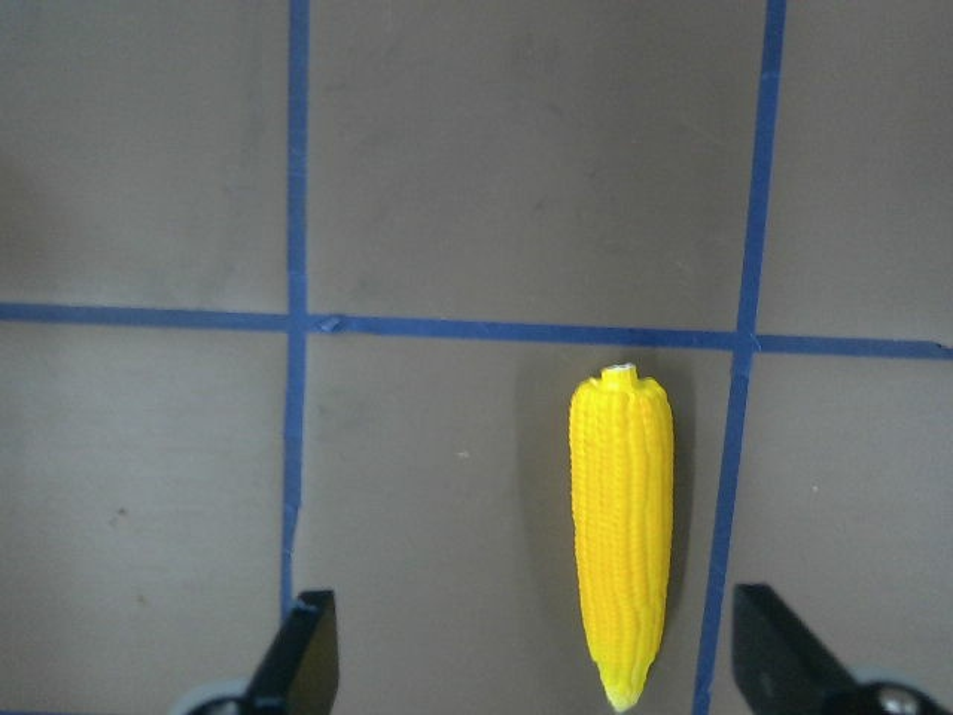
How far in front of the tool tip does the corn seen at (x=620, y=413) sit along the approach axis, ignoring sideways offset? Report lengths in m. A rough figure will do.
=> 0.17
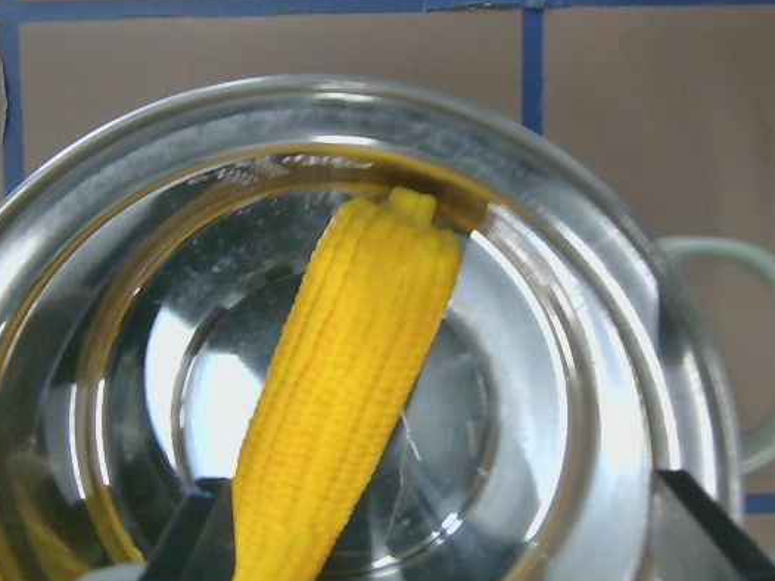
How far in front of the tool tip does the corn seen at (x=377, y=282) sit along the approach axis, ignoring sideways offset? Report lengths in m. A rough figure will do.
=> 0.06
